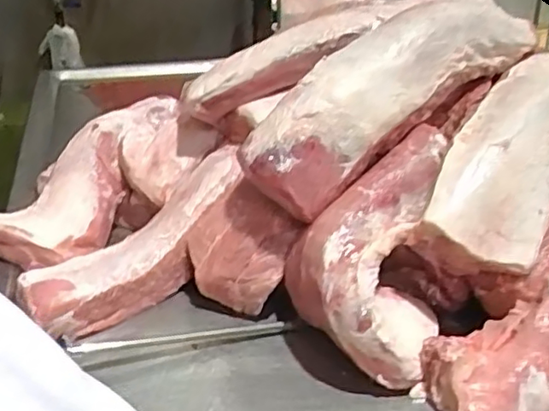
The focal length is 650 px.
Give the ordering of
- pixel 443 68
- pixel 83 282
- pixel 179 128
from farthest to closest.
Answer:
pixel 179 128 → pixel 443 68 → pixel 83 282

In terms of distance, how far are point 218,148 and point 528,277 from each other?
0.47 meters

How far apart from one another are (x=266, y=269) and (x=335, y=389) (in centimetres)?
16.4

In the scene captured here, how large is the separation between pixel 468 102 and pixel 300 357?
0.42 metres

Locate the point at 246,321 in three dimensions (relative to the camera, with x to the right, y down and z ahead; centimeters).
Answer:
(-3.4, 14.1, 79.0)

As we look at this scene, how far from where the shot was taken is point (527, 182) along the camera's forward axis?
29.56 inches

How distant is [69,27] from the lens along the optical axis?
2144 mm

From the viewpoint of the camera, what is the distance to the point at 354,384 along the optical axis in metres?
0.71

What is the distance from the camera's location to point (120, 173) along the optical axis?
987 mm

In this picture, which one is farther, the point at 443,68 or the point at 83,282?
the point at 443,68

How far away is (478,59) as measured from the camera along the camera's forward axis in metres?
0.89

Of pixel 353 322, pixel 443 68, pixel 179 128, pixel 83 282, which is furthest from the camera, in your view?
pixel 179 128

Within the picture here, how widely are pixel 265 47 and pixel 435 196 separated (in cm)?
37.2

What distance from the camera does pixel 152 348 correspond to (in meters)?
0.73

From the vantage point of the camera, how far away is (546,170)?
76.4 centimetres

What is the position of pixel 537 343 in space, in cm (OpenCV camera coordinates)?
(26.4, 13.9, 66.2)

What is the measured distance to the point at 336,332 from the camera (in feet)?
2.23

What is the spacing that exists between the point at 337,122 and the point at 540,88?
28.0 cm

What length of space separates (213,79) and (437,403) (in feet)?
1.67

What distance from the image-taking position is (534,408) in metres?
0.63

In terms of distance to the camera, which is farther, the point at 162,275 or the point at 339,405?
the point at 162,275

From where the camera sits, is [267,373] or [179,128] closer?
[267,373]

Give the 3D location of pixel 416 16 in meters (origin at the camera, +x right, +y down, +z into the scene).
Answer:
(0.192, -0.256, 0.888)
